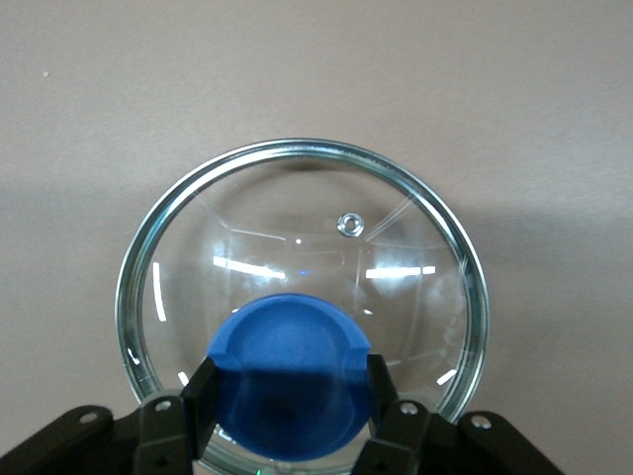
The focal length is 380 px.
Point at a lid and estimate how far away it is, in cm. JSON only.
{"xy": [323, 220], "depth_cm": 20.6}
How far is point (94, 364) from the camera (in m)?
0.222
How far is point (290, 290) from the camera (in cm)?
20.9
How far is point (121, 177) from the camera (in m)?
0.209
